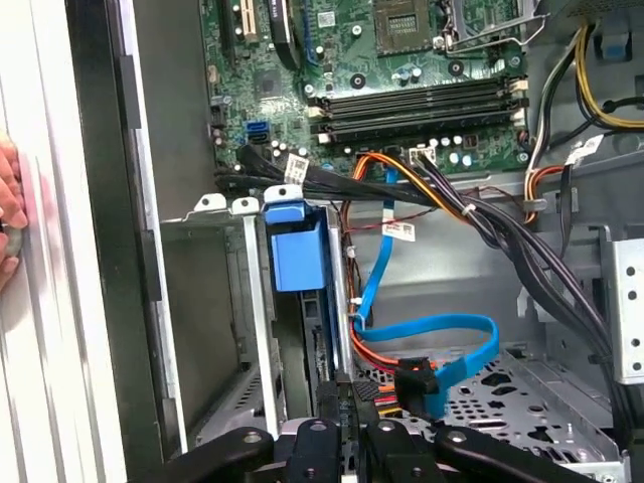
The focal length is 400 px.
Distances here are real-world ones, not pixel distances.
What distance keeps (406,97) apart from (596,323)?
7.80 inches

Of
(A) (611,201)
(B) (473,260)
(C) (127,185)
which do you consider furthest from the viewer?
(B) (473,260)

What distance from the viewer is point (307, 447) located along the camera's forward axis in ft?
0.332

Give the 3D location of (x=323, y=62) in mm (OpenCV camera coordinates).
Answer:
(3, -145, 314)

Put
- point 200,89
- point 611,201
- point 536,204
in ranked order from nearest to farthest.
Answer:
point 611,201 < point 536,204 < point 200,89

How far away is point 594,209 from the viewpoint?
23.2 centimetres

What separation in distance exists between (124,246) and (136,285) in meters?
0.018

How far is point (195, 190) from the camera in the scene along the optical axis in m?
0.268

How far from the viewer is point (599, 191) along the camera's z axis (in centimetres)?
22.5

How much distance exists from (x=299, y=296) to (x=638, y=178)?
0.175 m

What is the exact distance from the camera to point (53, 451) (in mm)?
375

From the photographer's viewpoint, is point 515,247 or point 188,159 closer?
point 515,247

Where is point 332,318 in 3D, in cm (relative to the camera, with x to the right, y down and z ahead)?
(0.6, 3.5, 19.3)

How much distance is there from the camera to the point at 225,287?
0.328 metres

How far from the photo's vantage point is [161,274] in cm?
17.7

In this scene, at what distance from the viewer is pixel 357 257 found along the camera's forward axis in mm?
337

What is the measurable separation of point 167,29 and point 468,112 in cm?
21.8

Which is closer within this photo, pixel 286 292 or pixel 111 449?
pixel 286 292

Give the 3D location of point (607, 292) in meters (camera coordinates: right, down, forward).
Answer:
(0.128, 0.021, 0.175)

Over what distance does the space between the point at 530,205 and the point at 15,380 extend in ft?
1.561

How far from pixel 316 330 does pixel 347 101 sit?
0.638 feet

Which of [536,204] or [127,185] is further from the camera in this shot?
[536,204]

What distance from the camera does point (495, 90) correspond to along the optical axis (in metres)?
0.295
